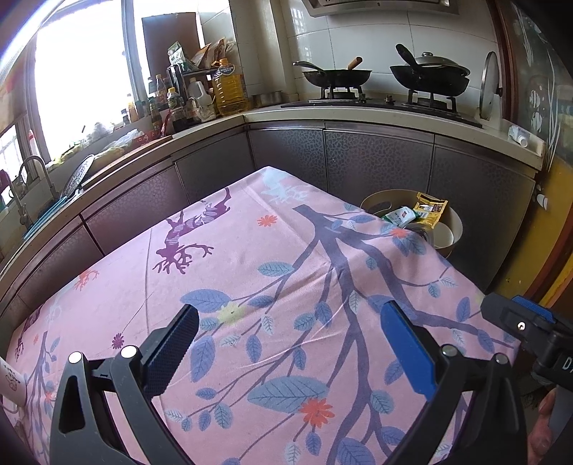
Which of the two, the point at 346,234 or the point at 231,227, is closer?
the point at 346,234

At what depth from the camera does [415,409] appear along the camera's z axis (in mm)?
127

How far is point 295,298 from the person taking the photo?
0.236 meters

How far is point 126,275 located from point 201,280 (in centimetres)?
17.4

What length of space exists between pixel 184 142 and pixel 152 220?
30.8 cm

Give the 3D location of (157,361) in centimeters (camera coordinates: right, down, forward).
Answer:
(-4.8, 4.3, 6.2)

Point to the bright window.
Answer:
(79, 79)

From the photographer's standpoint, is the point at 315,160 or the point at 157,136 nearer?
the point at 315,160

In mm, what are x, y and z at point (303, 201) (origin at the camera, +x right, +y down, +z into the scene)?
(26, -75, 388)

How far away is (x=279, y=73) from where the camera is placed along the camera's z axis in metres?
1.030

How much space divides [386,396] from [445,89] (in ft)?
2.909

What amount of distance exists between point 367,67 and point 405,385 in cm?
129.9

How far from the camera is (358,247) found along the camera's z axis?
27.5cm

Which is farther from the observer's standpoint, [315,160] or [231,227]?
[315,160]

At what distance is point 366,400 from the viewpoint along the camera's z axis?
146mm

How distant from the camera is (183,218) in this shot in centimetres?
42.6

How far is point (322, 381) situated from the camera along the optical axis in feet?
0.548

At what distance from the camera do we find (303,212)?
1.188ft
